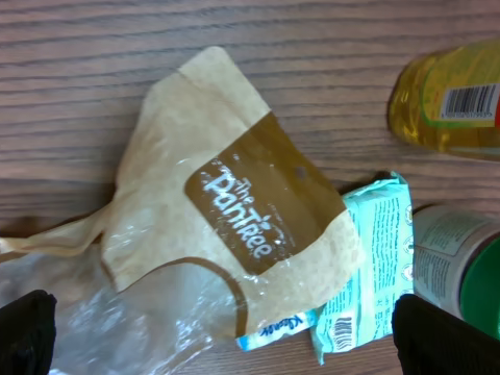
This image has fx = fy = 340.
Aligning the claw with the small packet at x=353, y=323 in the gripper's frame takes 79 mm right and 101 mm down.
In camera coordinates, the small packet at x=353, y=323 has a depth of 219 mm.
